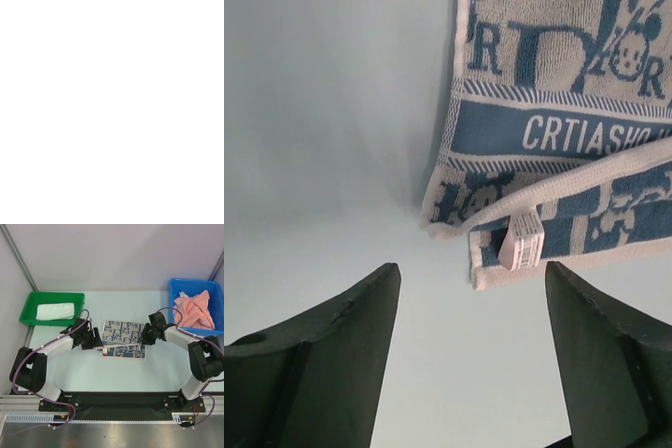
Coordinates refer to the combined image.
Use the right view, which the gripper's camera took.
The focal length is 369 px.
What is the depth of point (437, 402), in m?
0.253
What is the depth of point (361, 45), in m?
0.157
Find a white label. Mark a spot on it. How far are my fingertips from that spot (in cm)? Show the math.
Where the fingertips would meet: at (466, 266), depth ~ 14.9 cm
White label: at (523, 238), depth ~ 19.2 cm
Forward = object depth - fingertip depth = 19.2 - 14.9 = 4.3 cm
Right of the fingertips ~ 2.9 cm
Down from the fingertips ~ -1.0 cm
Total distance = sqrt(forward**2 + right**2 + down**2) = sqrt(4.3**2 + 2.9**2 + (-1.0)**2) = 5.3 cm
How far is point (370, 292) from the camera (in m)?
0.111
